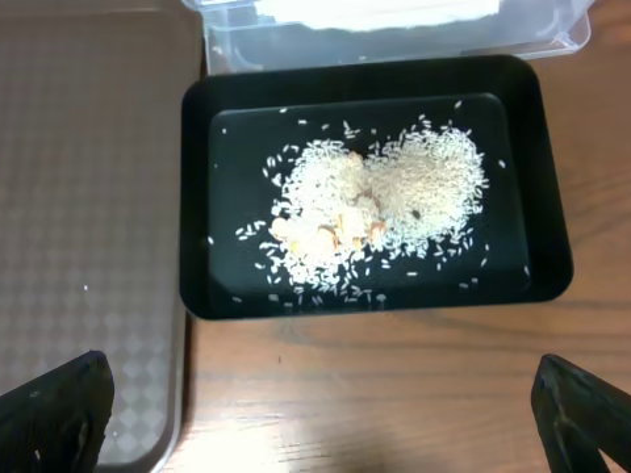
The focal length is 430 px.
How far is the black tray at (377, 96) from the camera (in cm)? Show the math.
Physical size ≈ 27.9 cm
Edges: (181, 198), (555, 176)
Size in pixels = √((555 - 181)² + (198 - 176)²) = 375 px
Distance from the camera = focal length · physical size / size in pixels = 430 · 27.9 / 375 = 32.0 cm
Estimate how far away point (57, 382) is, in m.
0.08
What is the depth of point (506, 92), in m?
0.35
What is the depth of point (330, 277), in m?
0.33
